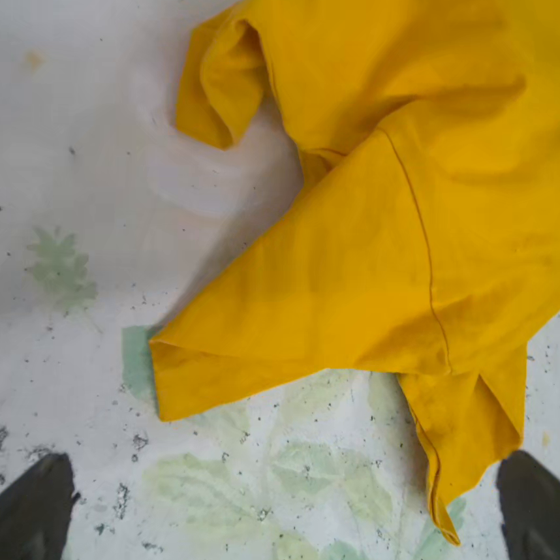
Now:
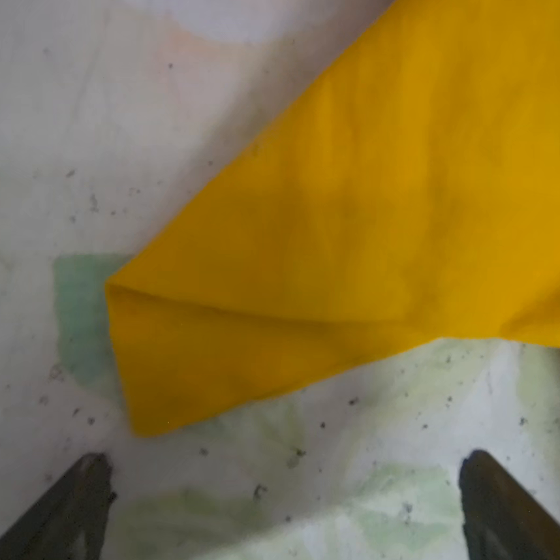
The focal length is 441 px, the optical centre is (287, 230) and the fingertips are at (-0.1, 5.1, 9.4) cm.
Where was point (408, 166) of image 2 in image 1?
[300, 280]
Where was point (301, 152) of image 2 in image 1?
[249, 274]
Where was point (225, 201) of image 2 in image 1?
[212, 298]
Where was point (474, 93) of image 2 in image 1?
[328, 249]
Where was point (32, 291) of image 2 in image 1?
[111, 345]
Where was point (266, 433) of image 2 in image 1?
[229, 422]
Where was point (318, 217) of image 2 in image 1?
[257, 305]
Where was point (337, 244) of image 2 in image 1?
[266, 319]
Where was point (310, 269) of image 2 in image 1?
[253, 332]
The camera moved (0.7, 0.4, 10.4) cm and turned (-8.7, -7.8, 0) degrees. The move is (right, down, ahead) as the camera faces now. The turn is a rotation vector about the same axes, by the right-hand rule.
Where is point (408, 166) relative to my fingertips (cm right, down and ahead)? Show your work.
Same point in image 1: (300, 280)
Lens distortion: small
With the camera's turn undone = (300, 280) rotated by (8.7, 7.8, 0) degrees = (361, 213)
Parallax in x = 361 − 408 = -47 px
Pixels from centre = 361 − 287 = 74 px
Depth = (focal length × move right − pixels from centre × move ahead) / parallax = (441 × 0.7 − 74 × 10.4) / (-47) = (308.7 − 769.6) / (-47) = -460.9 / (-47) = 9.8 cm
Right of the camera = (x − centre x) × depth / focal length = (408 − 287) × 9.8 / 441 = 2.7 cm
Down from the camera = (y − centre y) × depth / focal length = (166 − 230) × 9.8 / 441 = -1.4 cm
From the fingertips = (right, down, depth) − fingertips = (2.7, -1.4, 9.8) − (-0.1, 5.1, 9.4) = (2.8, -6.5, 0.4) cm
If I closed now, would that point be between the fingertips? no
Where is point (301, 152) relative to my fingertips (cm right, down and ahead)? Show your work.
Same point in image 1: (249, 274)
Lens distortion: small, but non-square pixels can throw off triangulation
Depth by eye ≈ 9.4 cm
Right of the camera = (x − centre x) × depth / focal length = (301 − 287) × 9.4 / 441 = 0.3 cm
Down from the camera = (y − centre y) × depth / focal length = (152 − 230) × 9.4 / 441 = -1.7 cm
From the fingertips = (right, down, depth) − fingertips = (0.3, -1.7, 9.4) − (-0.1, 5.1, 9.4) = (0.4, -6.8, 0.0) cm
If I closed now, would that point be between the fingertips? no
